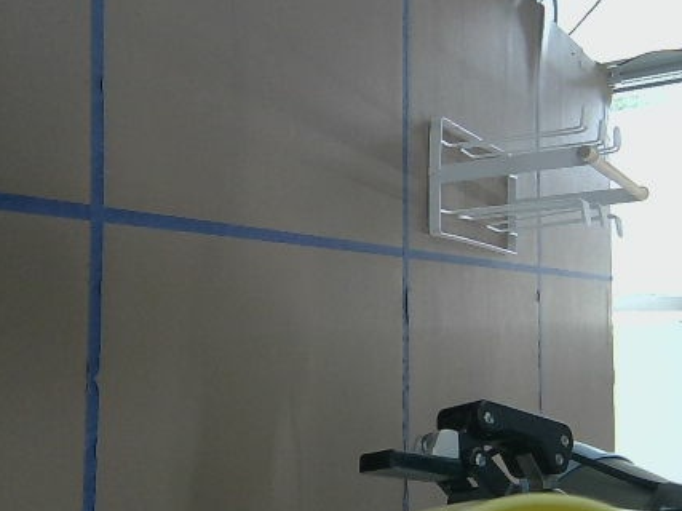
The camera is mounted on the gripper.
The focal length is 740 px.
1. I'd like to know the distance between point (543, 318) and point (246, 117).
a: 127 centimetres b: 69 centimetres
b
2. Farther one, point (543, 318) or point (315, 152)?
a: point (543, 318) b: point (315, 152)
a
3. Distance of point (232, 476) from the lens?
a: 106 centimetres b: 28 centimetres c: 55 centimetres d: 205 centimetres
c
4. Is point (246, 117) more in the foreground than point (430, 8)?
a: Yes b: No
a
